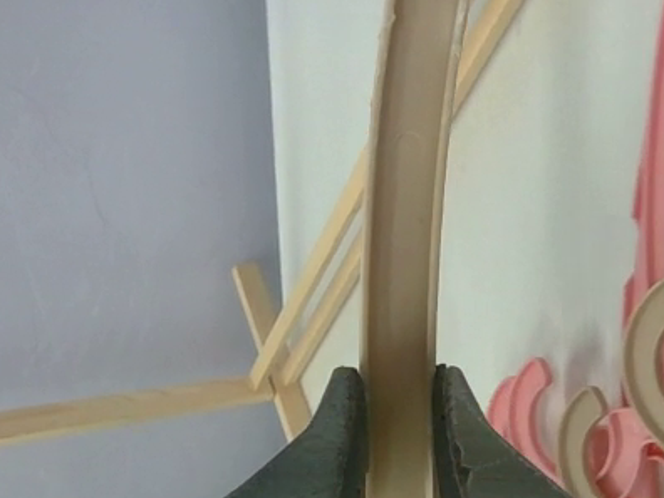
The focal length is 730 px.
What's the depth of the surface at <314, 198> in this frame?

24.4 inches from the camera.

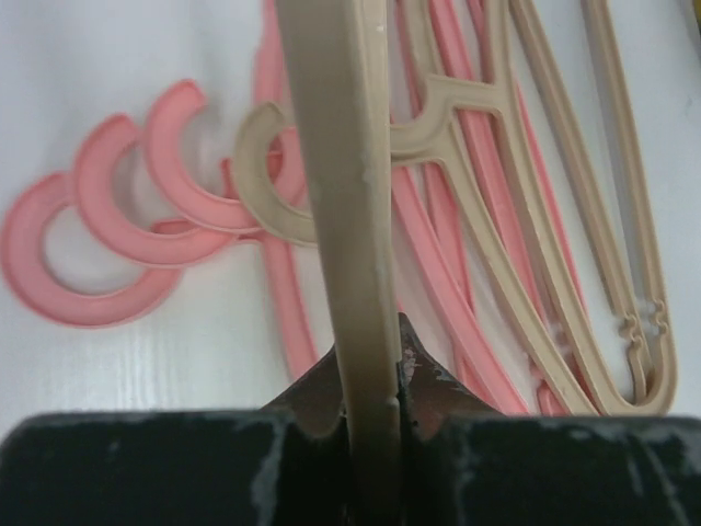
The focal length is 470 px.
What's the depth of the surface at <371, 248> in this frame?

2.6 inches from the camera.

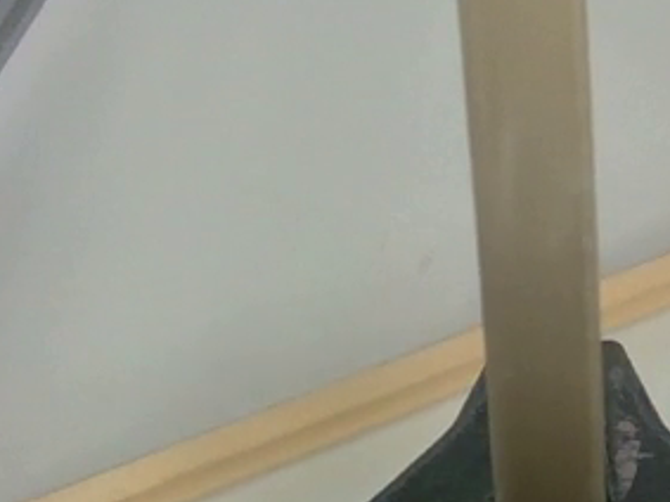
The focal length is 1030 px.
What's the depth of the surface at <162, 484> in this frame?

16.6 inches from the camera.

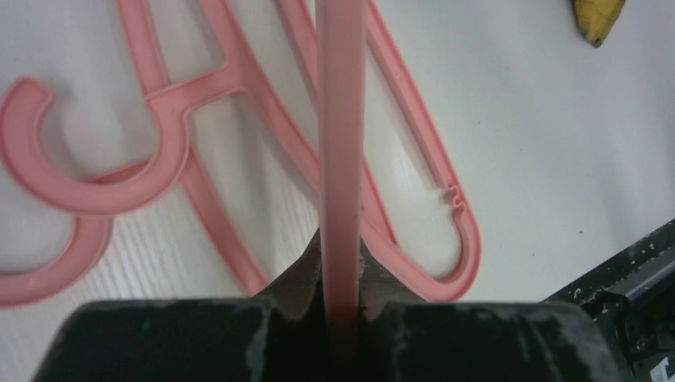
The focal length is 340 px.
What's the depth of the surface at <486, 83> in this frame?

11.4 inches from the camera.

